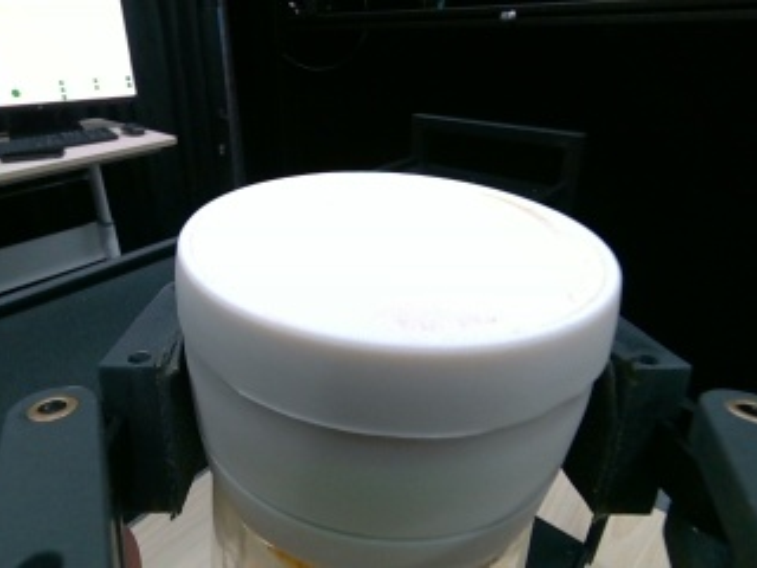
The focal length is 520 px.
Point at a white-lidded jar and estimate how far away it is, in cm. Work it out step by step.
Location: (398, 299)
Edge pixels: (190, 370), (599, 370)
Apparent size = 599 − 190 = 409 px
Actual size ≈ 5.3 cm
Distance = focal length × actual size ÷ apparent size = 520 × 5.3 ÷ 409 = 6.7 cm
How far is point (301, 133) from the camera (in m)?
1.321
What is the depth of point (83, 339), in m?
0.186
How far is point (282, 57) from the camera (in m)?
1.228
